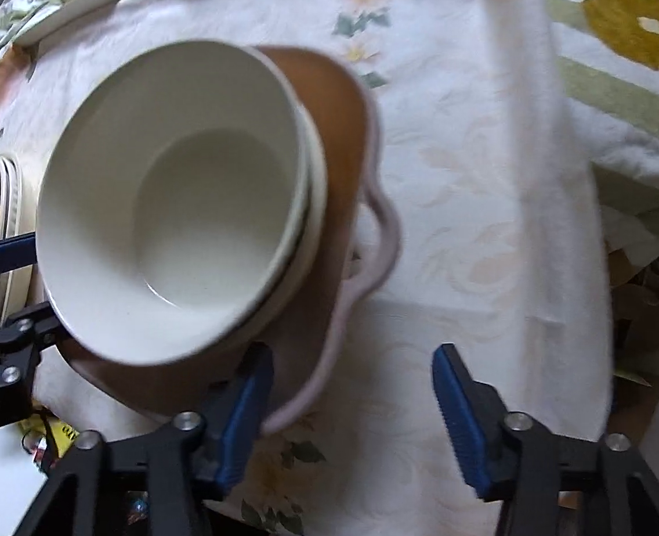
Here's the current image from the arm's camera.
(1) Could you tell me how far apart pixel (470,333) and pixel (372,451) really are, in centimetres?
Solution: About 6.8 centimetres apart.
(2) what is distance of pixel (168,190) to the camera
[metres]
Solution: Approximately 0.143 metres.
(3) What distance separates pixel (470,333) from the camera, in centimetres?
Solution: 14.2 centimetres from the camera.
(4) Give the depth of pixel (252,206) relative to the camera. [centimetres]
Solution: Roughly 13.5 centimetres from the viewpoint.
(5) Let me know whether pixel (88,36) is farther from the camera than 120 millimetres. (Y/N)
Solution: Y.
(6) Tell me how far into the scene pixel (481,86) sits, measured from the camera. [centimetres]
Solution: Estimated at 15.7 centimetres.
